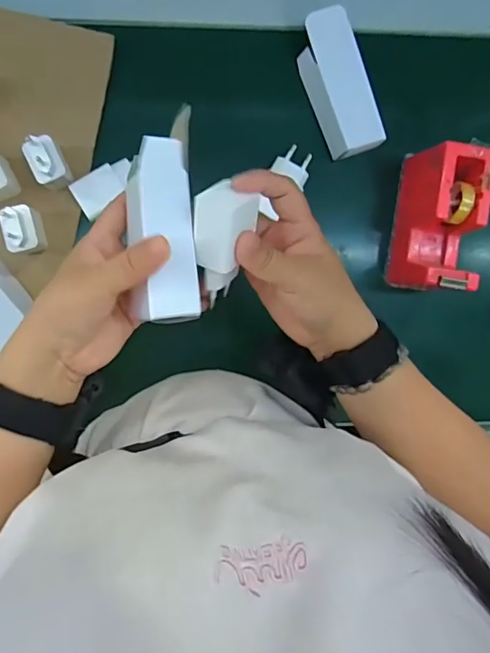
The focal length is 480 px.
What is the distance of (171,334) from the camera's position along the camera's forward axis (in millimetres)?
495

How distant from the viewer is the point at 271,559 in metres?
0.209

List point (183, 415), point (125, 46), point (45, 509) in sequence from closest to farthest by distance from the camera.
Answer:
1. point (45, 509)
2. point (183, 415)
3. point (125, 46)

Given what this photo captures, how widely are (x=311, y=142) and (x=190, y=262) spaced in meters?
0.268

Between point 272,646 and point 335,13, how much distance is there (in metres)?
0.476

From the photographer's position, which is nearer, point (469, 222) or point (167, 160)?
point (167, 160)

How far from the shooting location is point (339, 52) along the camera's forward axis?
43.8 cm

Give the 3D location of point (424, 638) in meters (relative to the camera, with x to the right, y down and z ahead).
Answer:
(0.058, 0.101, 0.177)

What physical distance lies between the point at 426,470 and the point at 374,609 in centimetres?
16.8

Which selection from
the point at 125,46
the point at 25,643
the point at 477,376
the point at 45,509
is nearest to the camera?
the point at 25,643

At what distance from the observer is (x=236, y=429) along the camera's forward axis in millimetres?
306

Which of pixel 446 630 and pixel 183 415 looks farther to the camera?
pixel 183 415

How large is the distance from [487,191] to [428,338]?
167mm

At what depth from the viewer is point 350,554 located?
203 millimetres

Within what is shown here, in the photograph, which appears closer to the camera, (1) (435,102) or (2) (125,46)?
(2) (125,46)

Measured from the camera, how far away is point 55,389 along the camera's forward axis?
11.29 inches

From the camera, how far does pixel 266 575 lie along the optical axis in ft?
0.665

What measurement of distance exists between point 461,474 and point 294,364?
0.123 metres

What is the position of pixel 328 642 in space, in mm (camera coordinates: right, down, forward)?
(27, 104, 177)

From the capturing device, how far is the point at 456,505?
0.327 metres

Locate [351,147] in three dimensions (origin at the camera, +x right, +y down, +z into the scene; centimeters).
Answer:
(10.0, -17.2, 45.0)

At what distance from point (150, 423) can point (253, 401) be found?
7.9 centimetres

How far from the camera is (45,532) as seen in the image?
0.684ft
